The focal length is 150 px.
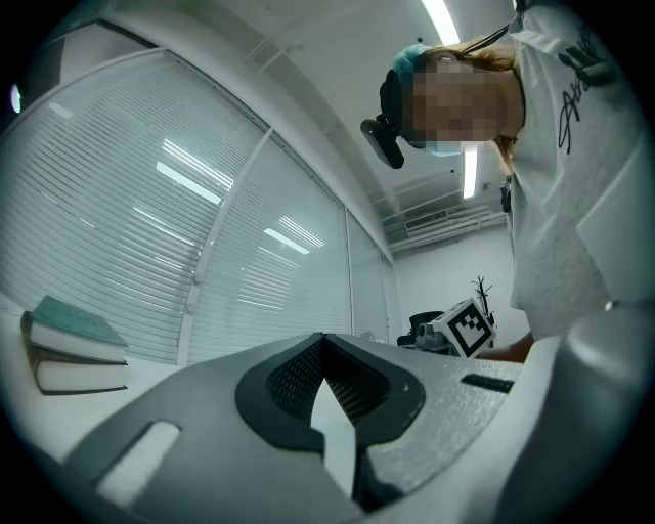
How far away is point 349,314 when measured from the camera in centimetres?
121.6

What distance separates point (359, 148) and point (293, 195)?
1771mm

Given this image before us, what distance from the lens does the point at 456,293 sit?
2.575 metres

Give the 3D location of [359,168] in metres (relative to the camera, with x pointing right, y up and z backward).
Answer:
(0.587, 1.568, -2.498)

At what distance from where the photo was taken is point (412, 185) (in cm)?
261.8

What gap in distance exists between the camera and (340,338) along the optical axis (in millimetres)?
96

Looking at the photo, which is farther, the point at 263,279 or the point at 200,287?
the point at 263,279

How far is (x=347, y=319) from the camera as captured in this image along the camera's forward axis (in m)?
1.172

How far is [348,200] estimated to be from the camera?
1.944 m

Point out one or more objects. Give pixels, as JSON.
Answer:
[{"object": "window blinds", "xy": [134, 226]}]

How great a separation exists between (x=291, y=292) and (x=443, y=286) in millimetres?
3343

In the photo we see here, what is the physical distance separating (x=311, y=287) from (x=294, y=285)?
0.143 meters

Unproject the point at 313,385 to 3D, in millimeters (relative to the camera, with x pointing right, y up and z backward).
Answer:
(-8, -82, -82)

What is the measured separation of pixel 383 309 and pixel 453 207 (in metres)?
2.813

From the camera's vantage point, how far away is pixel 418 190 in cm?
271.0

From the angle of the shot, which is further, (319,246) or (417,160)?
(417,160)

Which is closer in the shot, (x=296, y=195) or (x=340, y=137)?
(x=296, y=195)

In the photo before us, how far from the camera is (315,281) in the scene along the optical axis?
98.8 cm
